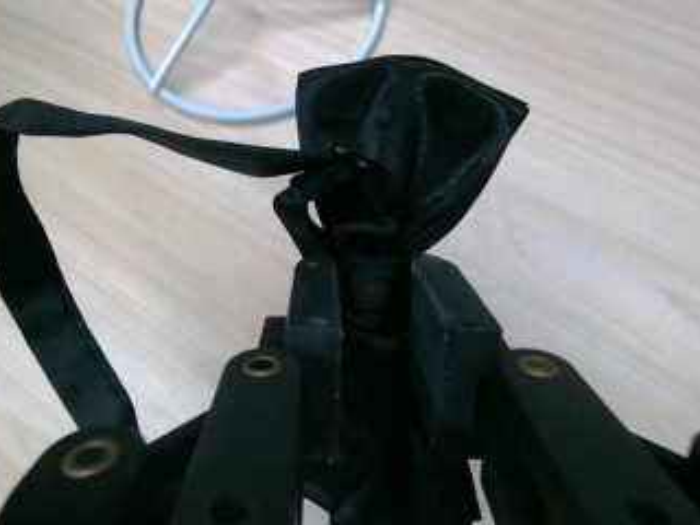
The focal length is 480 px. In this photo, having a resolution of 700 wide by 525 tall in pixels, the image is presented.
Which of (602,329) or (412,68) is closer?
(412,68)

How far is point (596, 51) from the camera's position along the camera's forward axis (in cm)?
22.5

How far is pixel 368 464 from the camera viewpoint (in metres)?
0.089

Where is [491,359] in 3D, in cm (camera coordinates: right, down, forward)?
(2.2, 1.5, 7.5)

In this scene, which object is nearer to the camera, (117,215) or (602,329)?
(602,329)

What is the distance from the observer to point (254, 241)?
0.213 m

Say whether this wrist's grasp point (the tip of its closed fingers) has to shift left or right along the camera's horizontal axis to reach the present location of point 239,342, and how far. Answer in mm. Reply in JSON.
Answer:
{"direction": "left", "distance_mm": 51}

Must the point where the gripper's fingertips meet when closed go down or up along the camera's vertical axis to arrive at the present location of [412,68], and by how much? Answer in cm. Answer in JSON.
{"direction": "up", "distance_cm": 4.4}

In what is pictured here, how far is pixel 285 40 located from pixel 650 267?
19.7 centimetres

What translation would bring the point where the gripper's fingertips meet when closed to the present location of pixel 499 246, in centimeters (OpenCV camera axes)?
(5.9, -1.3, 9.2)

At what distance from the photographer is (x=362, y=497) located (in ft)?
0.289

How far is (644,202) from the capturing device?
204mm

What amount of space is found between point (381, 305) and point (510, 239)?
0.416ft

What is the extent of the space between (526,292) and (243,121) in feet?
0.490

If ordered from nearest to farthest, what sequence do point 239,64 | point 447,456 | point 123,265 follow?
point 447,456 < point 123,265 < point 239,64

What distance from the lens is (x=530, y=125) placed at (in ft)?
0.712

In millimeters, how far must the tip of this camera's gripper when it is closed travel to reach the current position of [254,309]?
104

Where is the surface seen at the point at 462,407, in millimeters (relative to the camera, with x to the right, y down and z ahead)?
(18, 23, 77)

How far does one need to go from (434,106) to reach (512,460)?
0.064 metres

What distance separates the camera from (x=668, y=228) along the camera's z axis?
0.659ft

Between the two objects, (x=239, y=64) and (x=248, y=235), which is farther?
(x=239, y=64)

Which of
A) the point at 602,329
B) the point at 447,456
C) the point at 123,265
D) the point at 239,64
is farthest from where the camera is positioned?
the point at 239,64

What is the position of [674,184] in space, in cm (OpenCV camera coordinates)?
(13.7, -3.3, 20.5)

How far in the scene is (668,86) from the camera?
0.217 meters

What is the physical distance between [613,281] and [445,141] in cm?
14.0

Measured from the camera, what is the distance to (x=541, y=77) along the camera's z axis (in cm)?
22.3

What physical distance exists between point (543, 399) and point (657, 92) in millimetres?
210
